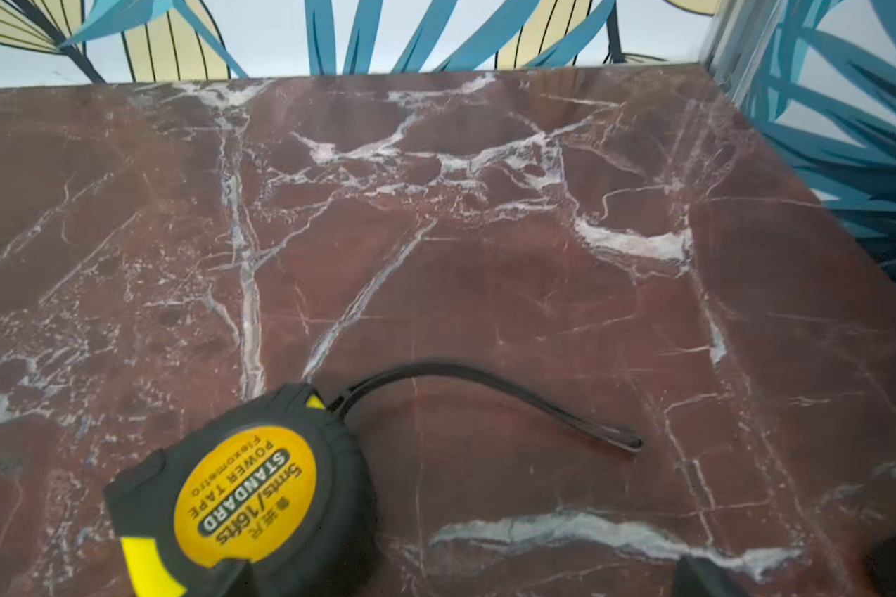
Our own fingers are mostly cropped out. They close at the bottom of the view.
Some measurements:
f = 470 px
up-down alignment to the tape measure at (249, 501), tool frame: 0.022 m down.
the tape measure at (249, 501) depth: 0.140 m.
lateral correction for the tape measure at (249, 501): 0.063 m to the left.
